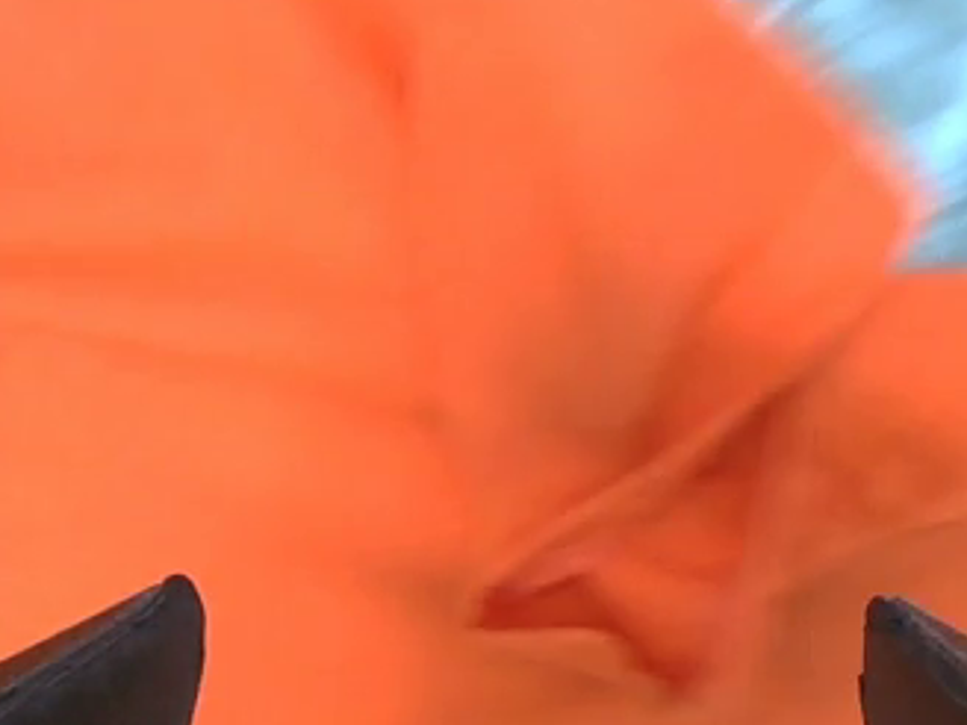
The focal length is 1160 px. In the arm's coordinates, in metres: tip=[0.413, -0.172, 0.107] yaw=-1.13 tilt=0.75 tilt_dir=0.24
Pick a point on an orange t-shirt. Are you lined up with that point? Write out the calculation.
Orange t-shirt: at (246, 181)
Spot straight below the gripper: (466, 504)
Gap right in the picture: about -0.042 m
Gap up in the picture: about 0.063 m
Picture right, in the arm's axes = (cos(yaw), sin(yaw)) = (cos(-1.13), sin(-1.13)) = (0.427, -0.904)
Picture up, in the arm's axes = (-sin(yaw), cos(yaw)) = (0.904, 0.427)
Move = gap right * picture right + gap up * picture up = -0.042 * (0.427, -0.904) + 0.063 * (0.904, 0.427) = (0.039, 0.065) m
Target = tip + move = (0.413, -0.172) + (0.039, 0.065) = (0.452, -0.107) m
Distance to move = sqrt(0.039^2 + 0.065^2) = 0.076 m
Lined up (within 0.02 m)? 0.076 >= 0.02, so no
